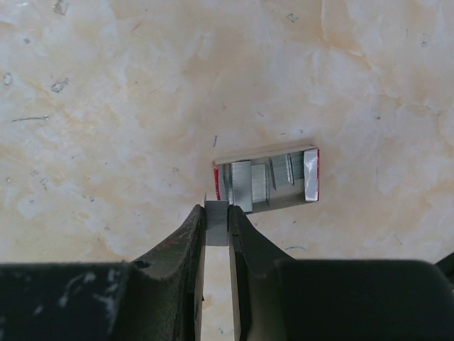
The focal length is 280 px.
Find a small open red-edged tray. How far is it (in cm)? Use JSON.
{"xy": [310, 174], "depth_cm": 18.3}
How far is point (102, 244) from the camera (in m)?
0.183
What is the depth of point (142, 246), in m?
0.188
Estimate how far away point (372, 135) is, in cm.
18.9
